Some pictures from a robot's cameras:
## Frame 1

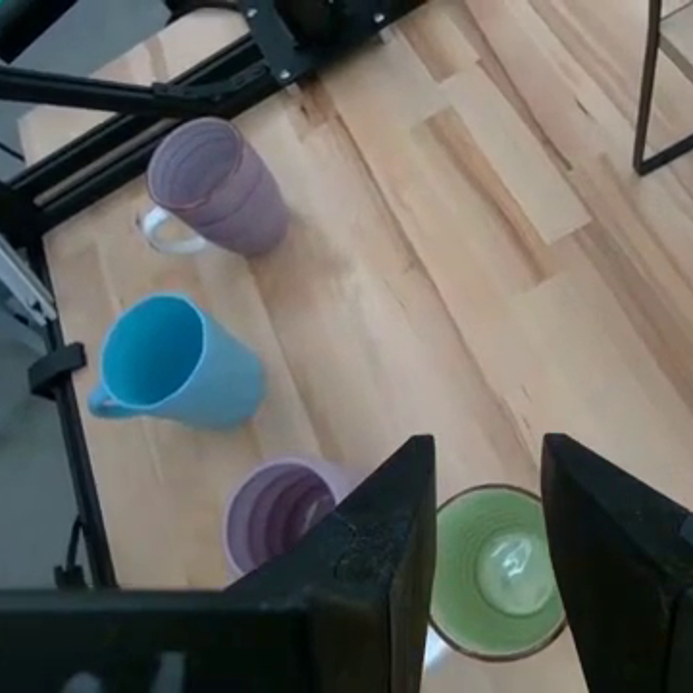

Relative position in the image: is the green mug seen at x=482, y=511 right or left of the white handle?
Right.

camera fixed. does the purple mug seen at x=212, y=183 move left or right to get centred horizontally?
Right.

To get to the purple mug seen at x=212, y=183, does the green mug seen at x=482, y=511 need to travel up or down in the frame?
Up.

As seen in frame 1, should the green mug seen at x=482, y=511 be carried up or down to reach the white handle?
Up.

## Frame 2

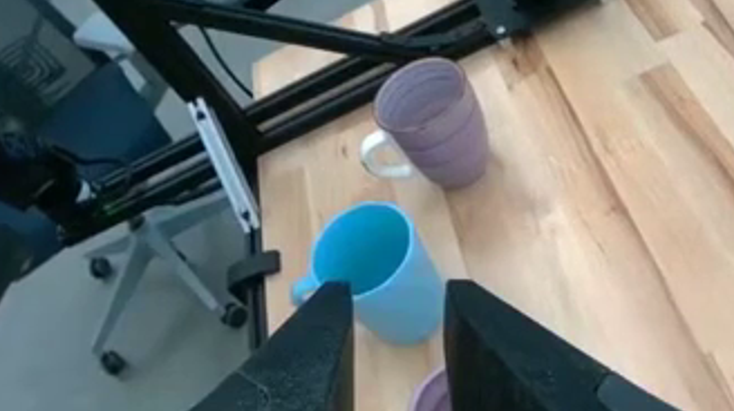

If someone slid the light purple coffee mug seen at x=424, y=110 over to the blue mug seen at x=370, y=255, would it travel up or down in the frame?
Down.

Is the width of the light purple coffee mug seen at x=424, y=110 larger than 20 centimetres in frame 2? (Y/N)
N.

